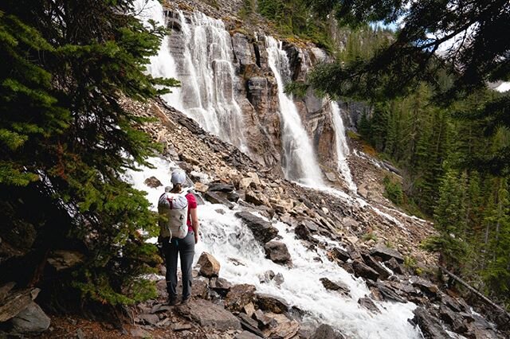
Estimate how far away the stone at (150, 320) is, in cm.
441.4
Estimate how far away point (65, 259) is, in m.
3.197
